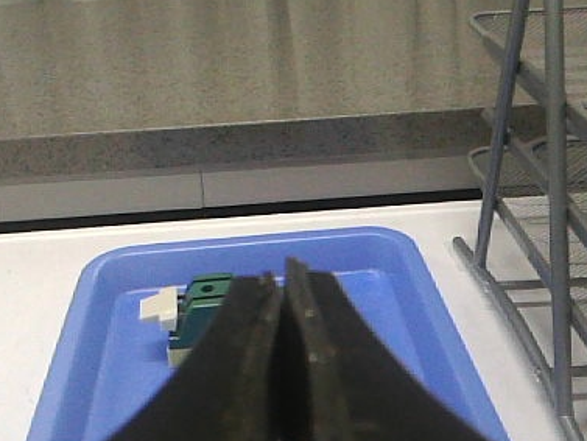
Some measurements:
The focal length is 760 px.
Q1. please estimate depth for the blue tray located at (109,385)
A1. 52.3 cm

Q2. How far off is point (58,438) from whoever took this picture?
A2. 45.4 cm

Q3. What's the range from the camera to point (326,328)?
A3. 9.9 cm

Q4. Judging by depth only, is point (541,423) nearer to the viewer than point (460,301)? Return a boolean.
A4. True

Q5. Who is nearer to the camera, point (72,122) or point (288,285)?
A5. Point (288,285)

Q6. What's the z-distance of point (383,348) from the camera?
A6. 9.3 cm

